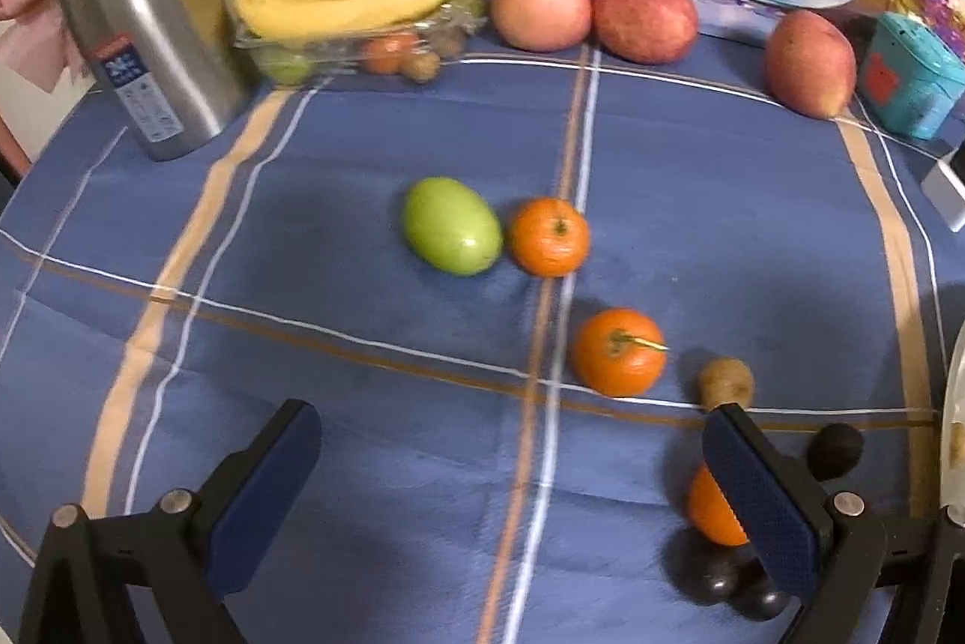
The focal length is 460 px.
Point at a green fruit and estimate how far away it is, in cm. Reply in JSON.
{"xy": [452, 226], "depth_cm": 20.1}
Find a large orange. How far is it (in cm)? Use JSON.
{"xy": [618, 354], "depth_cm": 16.9}
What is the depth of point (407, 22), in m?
0.266
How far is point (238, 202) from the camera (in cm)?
25.5
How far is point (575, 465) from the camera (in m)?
0.172
